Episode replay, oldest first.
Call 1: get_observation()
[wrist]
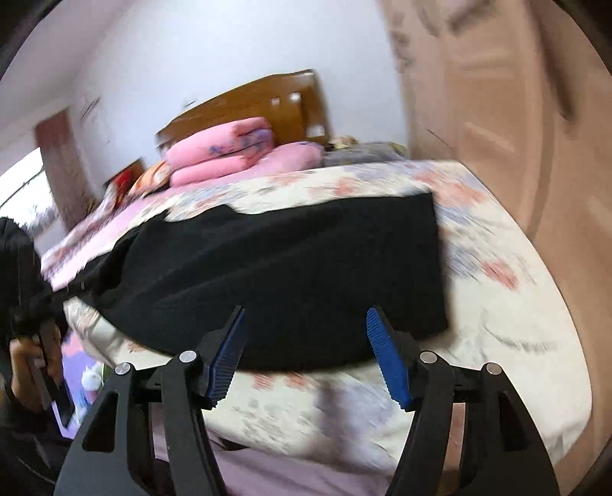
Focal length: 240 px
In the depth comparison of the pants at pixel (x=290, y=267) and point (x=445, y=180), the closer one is the pants at pixel (x=290, y=267).
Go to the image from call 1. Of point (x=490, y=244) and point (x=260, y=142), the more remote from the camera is point (x=260, y=142).
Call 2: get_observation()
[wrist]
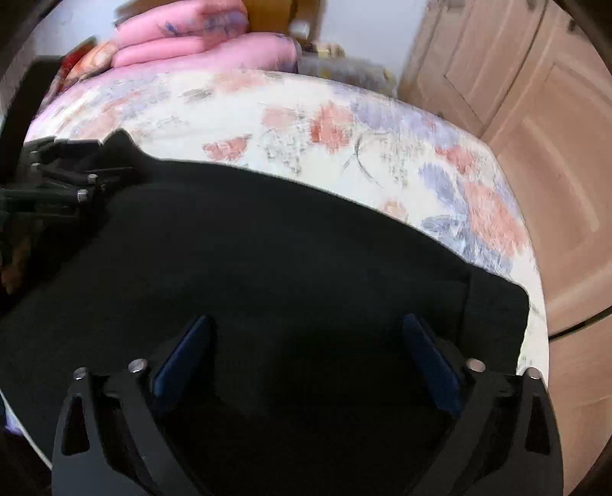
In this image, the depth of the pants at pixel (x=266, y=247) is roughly 12.1 centimetres.
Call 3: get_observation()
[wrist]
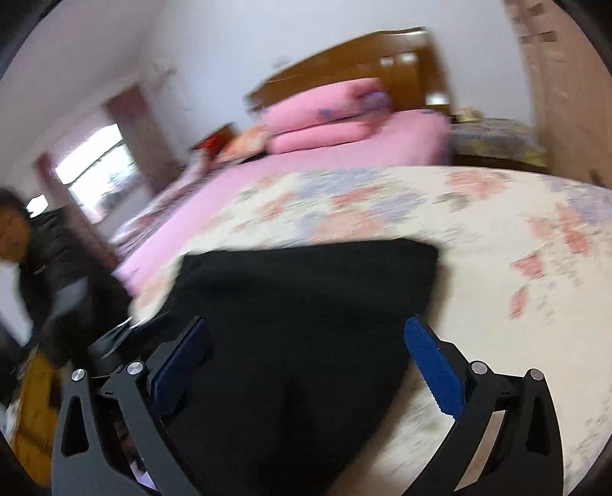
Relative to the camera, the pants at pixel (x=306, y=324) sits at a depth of 17.8 centimetres.
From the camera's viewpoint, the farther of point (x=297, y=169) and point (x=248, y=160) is point (x=248, y=160).
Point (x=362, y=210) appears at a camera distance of 37.3 centimetres.
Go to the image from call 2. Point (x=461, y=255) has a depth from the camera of 16.4 centimetres.
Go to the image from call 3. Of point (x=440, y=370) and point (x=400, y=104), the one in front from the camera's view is point (x=440, y=370).
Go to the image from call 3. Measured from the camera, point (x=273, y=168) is 117.6 centimetres away.
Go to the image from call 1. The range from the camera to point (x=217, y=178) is 131.7 centimetres.
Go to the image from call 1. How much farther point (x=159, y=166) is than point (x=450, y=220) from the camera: 122.4 centimetres.
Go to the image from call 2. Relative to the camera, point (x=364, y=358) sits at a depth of 9.8 centimetres.
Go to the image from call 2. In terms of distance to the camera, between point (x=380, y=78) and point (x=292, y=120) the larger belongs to point (x=380, y=78).
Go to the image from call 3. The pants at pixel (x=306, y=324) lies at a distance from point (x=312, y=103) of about 117.0 centimetres.
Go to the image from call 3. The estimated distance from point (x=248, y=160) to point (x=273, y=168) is 59.7 centimetres.
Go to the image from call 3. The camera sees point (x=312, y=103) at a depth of 102.0 centimetres.
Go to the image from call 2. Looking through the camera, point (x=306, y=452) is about 7.0 centimetres away.
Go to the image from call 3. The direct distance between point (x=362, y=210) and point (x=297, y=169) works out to 73.0 centimetres.
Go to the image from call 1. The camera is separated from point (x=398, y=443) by 10.7 centimetres.
